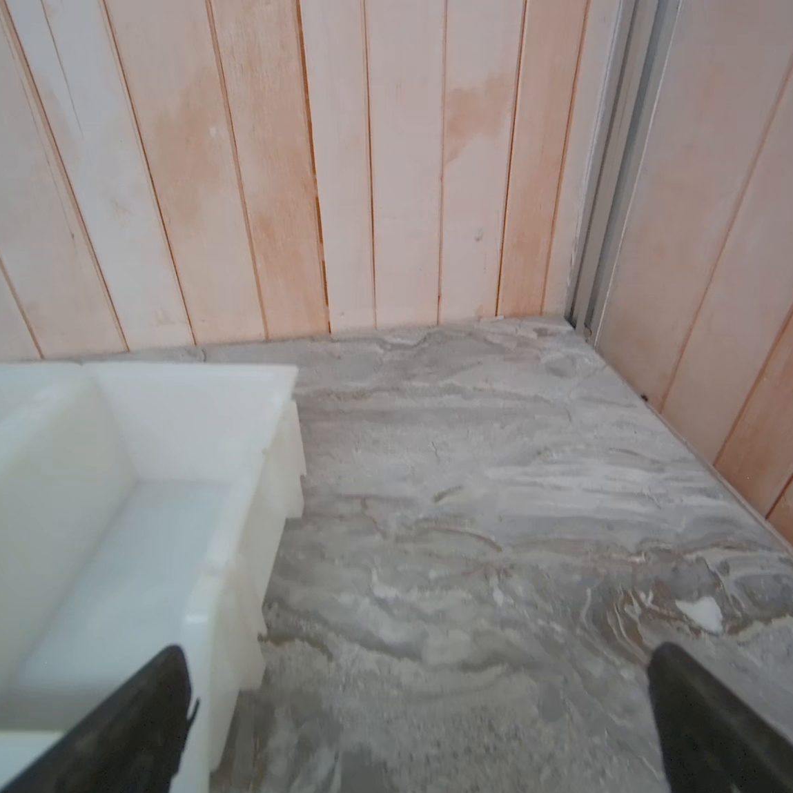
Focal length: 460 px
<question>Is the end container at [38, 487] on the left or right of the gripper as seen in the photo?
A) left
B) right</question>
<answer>A)</answer>
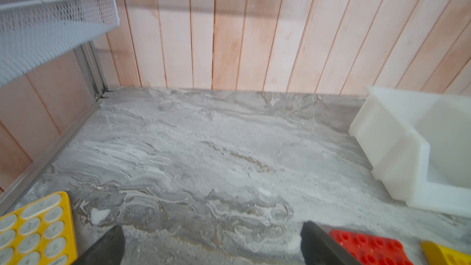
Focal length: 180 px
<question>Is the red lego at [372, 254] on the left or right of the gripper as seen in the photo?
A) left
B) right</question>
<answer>B)</answer>
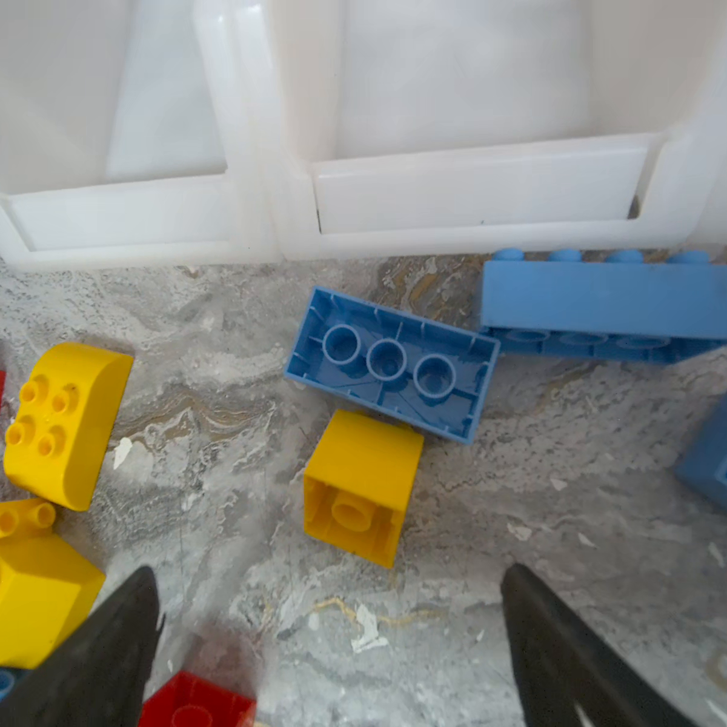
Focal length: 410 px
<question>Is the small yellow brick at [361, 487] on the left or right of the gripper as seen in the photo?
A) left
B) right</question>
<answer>B)</answer>
